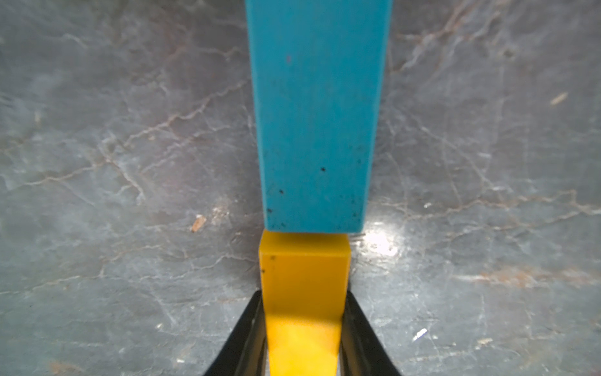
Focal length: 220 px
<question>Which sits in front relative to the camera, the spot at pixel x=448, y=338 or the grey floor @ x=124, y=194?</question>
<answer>The grey floor @ x=124, y=194</answer>
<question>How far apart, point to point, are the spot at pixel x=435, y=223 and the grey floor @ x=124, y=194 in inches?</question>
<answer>Roughly 4.4 inches</answer>
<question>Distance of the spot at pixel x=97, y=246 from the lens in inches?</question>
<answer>Roughly 3.5 inches</answer>
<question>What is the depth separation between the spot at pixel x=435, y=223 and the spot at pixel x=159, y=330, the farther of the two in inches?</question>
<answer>Roughly 1.3 inches</answer>
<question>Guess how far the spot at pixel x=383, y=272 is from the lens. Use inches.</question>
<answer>Roughly 3.5 inches</answer>
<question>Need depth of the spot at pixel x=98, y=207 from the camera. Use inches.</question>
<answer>Roughly 3.2 inches</answer>
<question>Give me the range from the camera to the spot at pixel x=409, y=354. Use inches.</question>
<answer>Roughly 4.4 inches</answer>
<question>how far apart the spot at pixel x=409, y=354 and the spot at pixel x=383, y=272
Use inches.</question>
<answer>Roughly 2.2 inches</answer>
